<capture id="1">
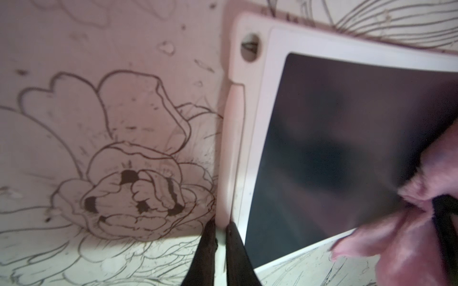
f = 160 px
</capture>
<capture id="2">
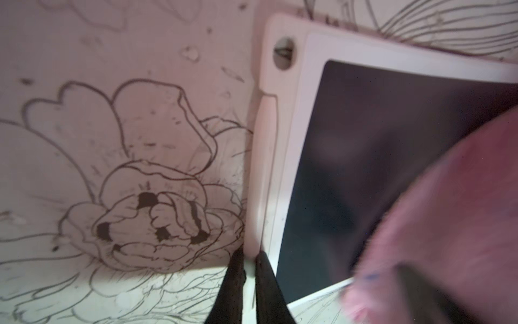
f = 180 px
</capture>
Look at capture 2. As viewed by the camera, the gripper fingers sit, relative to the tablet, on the left.
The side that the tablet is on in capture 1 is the right.
